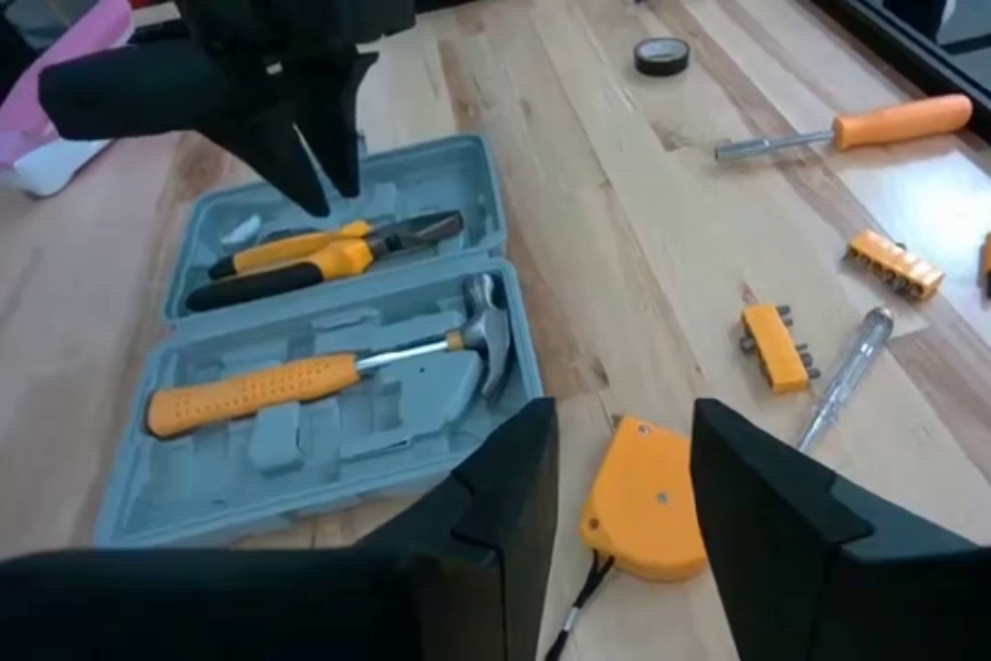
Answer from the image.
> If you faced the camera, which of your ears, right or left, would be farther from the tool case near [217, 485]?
left
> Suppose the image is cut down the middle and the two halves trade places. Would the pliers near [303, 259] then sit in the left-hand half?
no
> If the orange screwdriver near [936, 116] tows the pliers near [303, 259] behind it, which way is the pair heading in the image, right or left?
right
